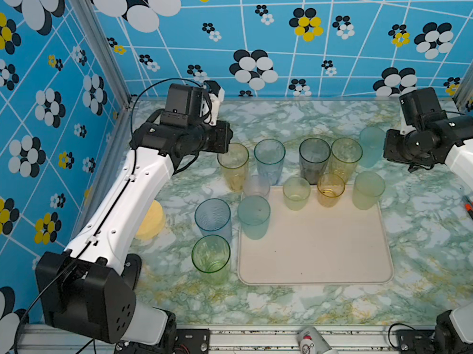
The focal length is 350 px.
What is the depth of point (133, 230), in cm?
48.1
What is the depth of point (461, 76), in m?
1.191
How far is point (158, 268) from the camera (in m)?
0.867
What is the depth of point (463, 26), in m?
1.045
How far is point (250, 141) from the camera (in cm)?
111.6
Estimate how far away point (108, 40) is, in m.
1.086
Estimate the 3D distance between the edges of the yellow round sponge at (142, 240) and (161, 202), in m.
0.103
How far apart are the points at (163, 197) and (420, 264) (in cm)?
70.2
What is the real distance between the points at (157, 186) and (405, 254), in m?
0.665
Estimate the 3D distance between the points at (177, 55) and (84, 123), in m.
0.350
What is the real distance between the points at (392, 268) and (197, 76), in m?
0.838
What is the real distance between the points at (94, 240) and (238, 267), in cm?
48.4
